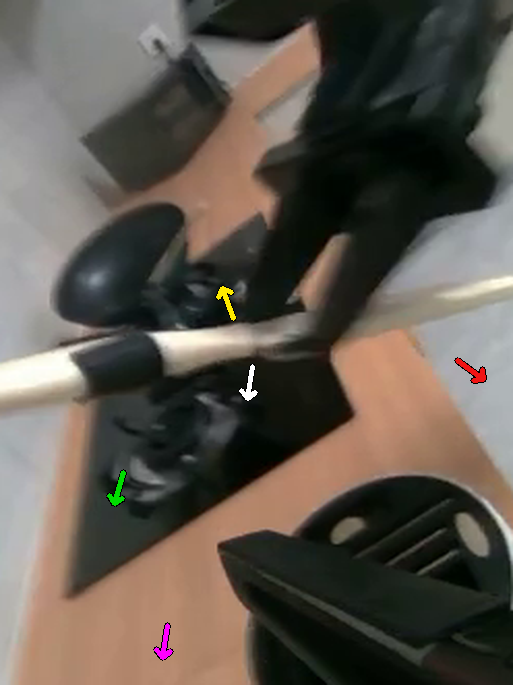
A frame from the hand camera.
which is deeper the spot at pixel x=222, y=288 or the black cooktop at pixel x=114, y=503 The spot at pixel x=222, y=288.
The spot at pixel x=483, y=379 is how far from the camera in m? Roughly 1.791m from the viewpoint.
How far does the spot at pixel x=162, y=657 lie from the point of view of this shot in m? 0.649m, roughly.
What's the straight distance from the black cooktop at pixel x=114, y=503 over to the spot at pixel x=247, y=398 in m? Roughly 0.224m in a straight line.
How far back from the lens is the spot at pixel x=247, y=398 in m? Somewhere near 0.895m.
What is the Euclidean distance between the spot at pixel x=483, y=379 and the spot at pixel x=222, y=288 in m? roughly 1.012m
